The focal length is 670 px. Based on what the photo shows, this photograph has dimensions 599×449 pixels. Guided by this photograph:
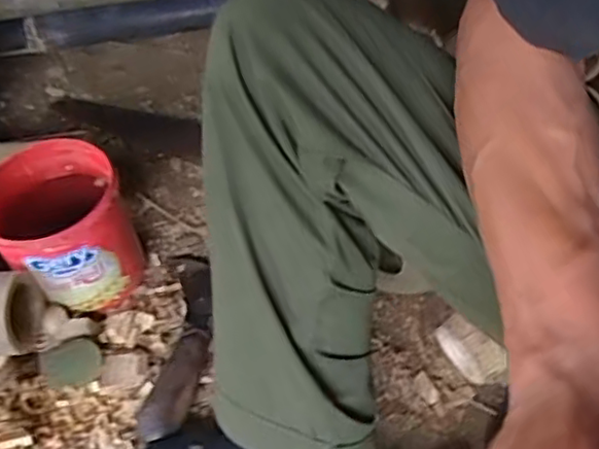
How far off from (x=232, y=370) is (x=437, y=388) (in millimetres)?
239

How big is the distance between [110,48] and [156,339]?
482mm

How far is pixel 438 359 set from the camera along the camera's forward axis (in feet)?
2.313

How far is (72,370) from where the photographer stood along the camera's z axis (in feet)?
2.375

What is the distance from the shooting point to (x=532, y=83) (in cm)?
33.3

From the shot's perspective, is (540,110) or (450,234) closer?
(540,110)

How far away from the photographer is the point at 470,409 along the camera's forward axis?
0.669 metres

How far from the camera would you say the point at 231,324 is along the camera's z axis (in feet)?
1.813

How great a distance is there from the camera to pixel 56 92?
99.1 cm

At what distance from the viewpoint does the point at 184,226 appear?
840 millimetres

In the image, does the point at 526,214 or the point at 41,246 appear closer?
the point at 526,214

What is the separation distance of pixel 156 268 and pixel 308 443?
1.094ft

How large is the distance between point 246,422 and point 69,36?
0.677 meters

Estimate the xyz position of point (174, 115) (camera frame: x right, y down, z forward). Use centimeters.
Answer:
(-17.7, -15.4, 96.2)

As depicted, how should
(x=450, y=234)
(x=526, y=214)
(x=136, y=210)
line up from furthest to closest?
(x=136, y=210) > (x=450, y=234) > (x=526, y=214)

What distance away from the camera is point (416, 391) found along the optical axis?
687 millimetres

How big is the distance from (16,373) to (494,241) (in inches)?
22.48

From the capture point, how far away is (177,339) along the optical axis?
75.0cm

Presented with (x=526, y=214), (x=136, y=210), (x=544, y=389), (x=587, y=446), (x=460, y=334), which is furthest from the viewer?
(x=136, y=210)

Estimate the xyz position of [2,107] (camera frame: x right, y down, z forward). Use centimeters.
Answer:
(-42.2, -16.7, 98.0)

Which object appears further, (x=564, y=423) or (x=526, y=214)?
(x=526, y=214)

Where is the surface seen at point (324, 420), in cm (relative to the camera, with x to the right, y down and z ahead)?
(2.1, 15.6, 54.3)

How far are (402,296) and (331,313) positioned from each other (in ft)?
0.852
